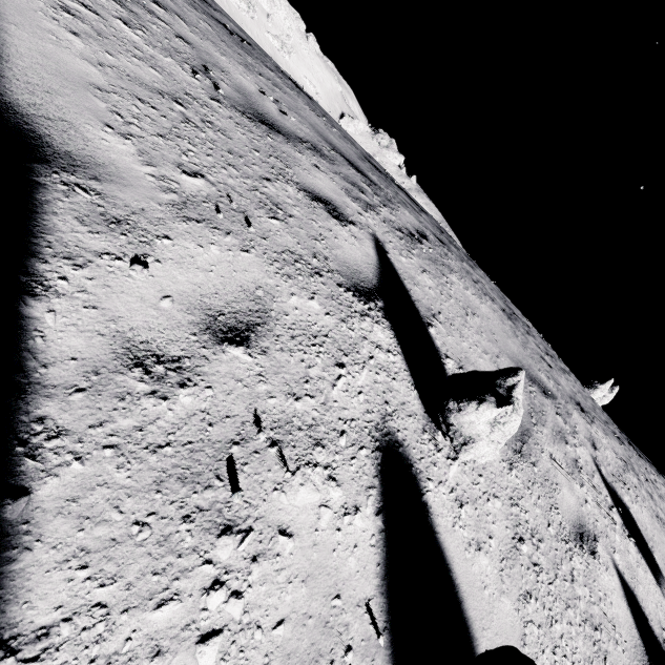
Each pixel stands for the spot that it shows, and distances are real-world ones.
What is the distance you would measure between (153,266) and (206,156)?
1.20 meters

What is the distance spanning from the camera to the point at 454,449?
2227mm

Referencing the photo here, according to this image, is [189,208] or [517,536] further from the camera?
[517,536]

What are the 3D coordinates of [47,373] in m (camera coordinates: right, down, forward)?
(-0.95, 0.14, 1.12)

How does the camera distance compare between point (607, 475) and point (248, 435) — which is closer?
point (248, 435)

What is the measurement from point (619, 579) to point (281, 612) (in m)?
4.06

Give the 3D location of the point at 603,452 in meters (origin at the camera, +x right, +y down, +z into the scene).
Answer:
(4.30, 1.90, 5.33)

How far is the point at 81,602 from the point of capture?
0.95 m

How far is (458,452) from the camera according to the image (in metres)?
2.20

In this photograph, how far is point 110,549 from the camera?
3.40 feet

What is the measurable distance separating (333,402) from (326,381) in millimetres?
125

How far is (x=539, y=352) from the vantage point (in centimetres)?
699

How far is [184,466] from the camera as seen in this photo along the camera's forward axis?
1260mm

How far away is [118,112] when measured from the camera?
195 cm

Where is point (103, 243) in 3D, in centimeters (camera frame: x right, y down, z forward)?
(-98, -38, 144)

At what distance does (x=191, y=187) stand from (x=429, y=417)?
7.17 feet

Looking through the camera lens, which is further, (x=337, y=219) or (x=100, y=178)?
(x=337, y=219)

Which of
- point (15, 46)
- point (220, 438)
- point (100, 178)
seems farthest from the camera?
point (15, 46)

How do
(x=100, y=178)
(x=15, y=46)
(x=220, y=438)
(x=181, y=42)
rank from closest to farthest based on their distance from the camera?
(x=220, y=438) < (x=100, y=178) < (x=15, y=46) < (x=181, y=42)

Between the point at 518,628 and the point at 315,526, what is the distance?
1.62m

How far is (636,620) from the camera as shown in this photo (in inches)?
127

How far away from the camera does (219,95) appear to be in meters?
3.05

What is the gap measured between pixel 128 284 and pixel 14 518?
87 cm
